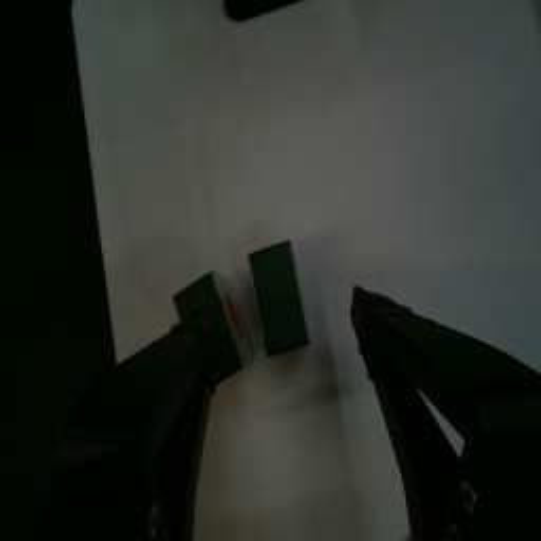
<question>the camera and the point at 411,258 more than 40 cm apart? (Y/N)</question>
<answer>N</answer>
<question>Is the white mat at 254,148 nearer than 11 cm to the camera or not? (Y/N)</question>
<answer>N</answer>
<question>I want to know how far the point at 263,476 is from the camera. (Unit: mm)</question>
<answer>179 mm</answer>
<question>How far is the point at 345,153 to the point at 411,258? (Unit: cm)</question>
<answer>5.8 cm</answer>
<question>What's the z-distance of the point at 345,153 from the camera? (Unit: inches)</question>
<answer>7.5 in</answer>
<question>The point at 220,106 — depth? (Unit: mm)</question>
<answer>200 mm</answer>
